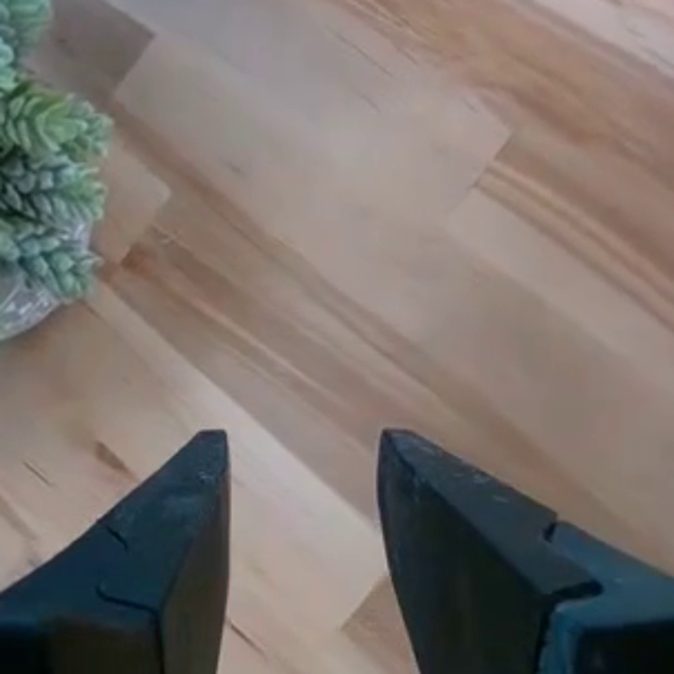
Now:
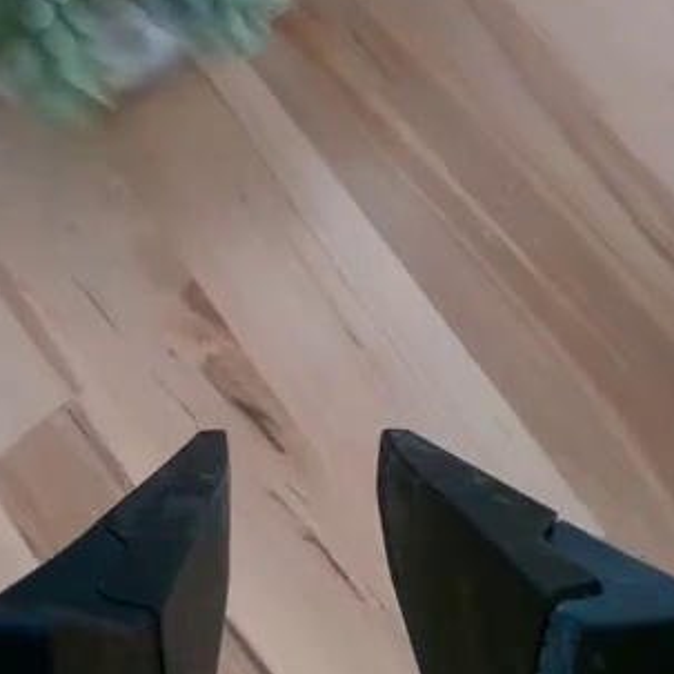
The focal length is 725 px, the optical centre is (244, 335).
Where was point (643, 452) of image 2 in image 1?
hidden
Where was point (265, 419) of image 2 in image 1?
hidden
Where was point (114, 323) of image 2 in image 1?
[53, 486]
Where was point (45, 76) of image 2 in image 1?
out of view
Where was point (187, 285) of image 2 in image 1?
[98, 447]
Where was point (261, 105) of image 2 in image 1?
[125, 317]
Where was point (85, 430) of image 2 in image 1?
hidden
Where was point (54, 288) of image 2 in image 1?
[8, 470]
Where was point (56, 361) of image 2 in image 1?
[16, 523]
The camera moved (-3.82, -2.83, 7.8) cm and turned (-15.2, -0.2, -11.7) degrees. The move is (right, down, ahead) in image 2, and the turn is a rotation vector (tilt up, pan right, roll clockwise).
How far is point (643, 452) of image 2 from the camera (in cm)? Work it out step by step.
Same point in image 1: hidden, so can't triangulate
Depth ≈ 15.6 cm
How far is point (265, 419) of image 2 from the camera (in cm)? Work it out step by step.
Same point in image 1: hidden, so can't triangulate
Depth ≈ 18.3 cm
